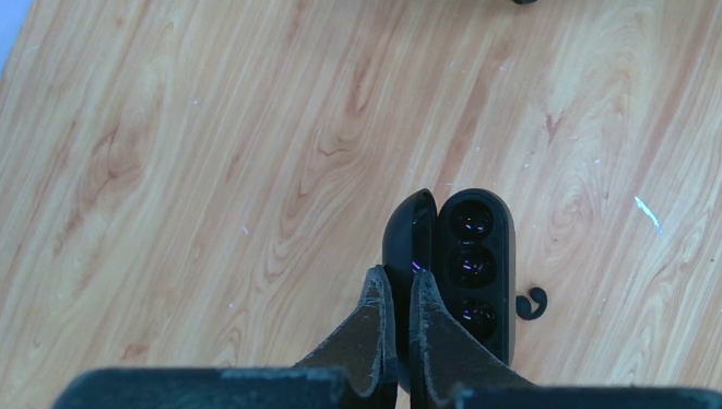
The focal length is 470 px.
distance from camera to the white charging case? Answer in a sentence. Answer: This image doesn't seem to have a white charging case in it.
Find the open black charging case. Give the pixel, then the depth in cm. Answer: [475, 263], 14.0 cm
